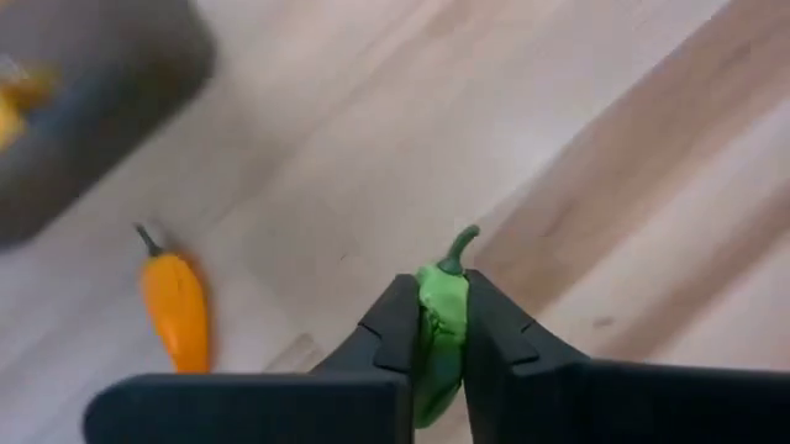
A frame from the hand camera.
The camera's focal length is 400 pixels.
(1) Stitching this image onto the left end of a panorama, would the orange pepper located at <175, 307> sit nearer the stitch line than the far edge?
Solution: no
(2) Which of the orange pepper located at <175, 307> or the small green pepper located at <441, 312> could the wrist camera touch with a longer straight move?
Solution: the orange pepper
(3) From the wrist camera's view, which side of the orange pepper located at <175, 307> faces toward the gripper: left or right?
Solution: right
